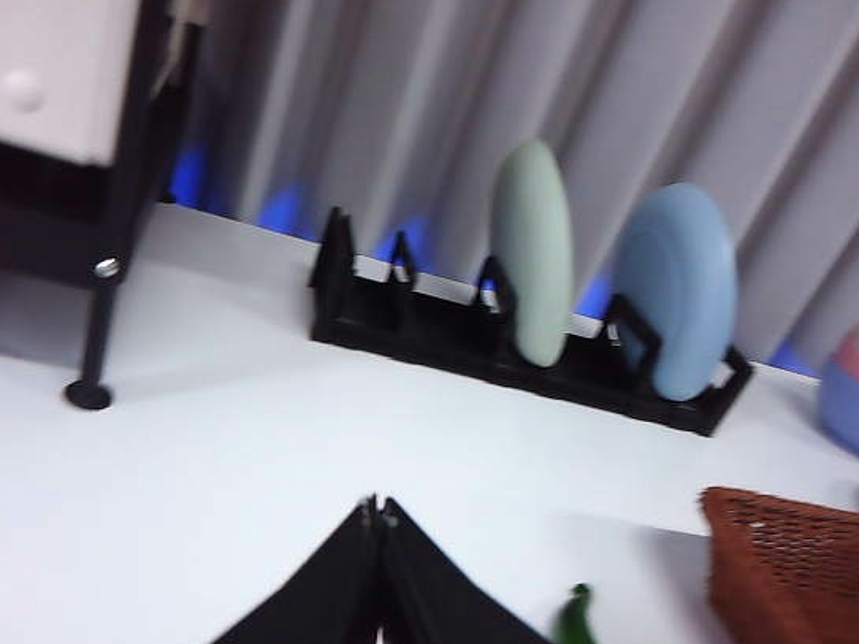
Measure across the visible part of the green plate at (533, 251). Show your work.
Actual size ≈ 18.7 cm
Opposite edges: (528, 140), (535, 365)
Size in pixels = √((535 - 528)² + (365 - 140)²) = 225 px
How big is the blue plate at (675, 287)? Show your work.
Actual size ≈ 16.6 cm
Opposite edges: (644, 198), (717, 369)
Size in pixels = √((717 - 644)² + (369 - 198)²) = 186 px
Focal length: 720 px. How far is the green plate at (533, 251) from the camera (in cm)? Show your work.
Distance = focal length · actual size / size in pixels = 720 · 18.7 / 225 = 59.8 cm
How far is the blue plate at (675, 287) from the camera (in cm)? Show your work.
Distance = focal length · actual size / size in pixels = 720 · 16.6 / 186 = 64.3 cm
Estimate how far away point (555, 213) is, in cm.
54.8
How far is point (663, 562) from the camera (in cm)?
49.8
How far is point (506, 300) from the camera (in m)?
0.62
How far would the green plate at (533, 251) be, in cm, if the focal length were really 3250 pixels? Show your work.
Distance = focal length · actual size / size in pixels = 3250 · 18.7 / 225 = 270.1 cm
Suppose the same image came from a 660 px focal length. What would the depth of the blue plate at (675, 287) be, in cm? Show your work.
Distance = focal length · actual size / size in pixels = 660 · 16.6 / 186 = 58.9 cm
